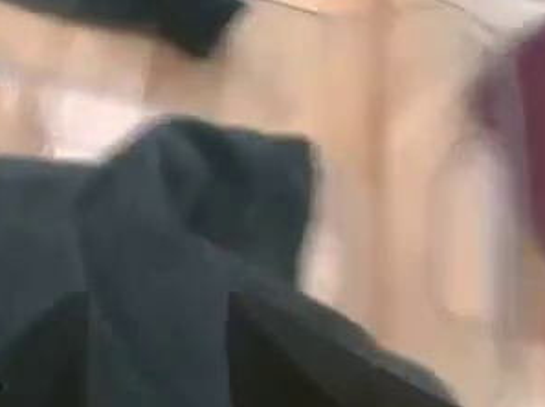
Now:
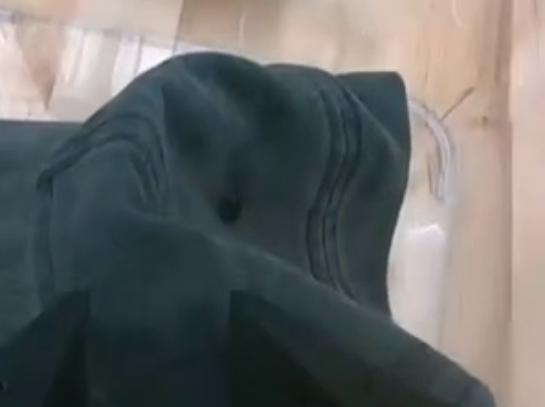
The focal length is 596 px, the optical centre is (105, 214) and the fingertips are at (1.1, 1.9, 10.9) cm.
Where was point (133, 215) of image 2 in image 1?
[154, 229]
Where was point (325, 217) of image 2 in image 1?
[261, 233]
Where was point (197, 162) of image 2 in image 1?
[175, 194]
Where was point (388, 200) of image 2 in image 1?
[300, 222]
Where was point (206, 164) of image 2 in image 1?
[180, 195]
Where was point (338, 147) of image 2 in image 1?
[269, 188]
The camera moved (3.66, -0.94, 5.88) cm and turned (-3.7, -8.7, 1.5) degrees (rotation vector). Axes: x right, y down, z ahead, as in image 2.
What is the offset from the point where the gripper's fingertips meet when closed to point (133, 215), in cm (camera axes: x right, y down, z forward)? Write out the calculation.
Same point in image 1: (154, 229)
Lens distortion: small
With the camera's turn undone = (154, 229) rotated by (3.7, 8.7, -1.5) degrees = (247, 188)
Shift in x = 247 − 133 = 114 px
Pixels from centre = 247 − 105 = 142 px
Depth = (focal length × move right − pixels from centre × move ahead) / shift = (596 × 3.66 − 142 × 5.88) / 114 = (2181.36 − 834.96) / 114 = 1346.4 / 114 = 11.8 cm
Right of the camera = (x − centre x) × depth / focal length = (133 − 105) × 11.8 / 596 = 0.6 cm
Down from the camera = (y − centre y) × depth / focal length = (215 − 214) × 11.8 / 596 = 0.0 cm
From the fingertips = (right, down, depth) − fingertips = (0.6, 0.0, 11.8) − (1.1, 1.9, 10.9) = (-0.5, -1.9, 0.9) cm
If I closed now, would that point be between the fingertips? maybe
